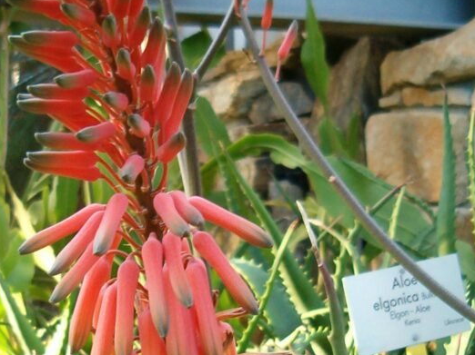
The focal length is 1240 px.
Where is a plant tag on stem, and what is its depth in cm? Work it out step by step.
Location: (403, 307)
Edge pixels: (351, 320), (462, 290)
Size in the image = √((462 − 351)² + (320 − 290)²) = 115 px
Actual size ≈ 7.9 cm
Depth = focal length × actual size / size in the image = 1240 × 7.9 / 115 = 85.2 cm
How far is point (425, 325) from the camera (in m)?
0.871
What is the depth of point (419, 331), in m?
0.866
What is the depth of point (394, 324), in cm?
86.0
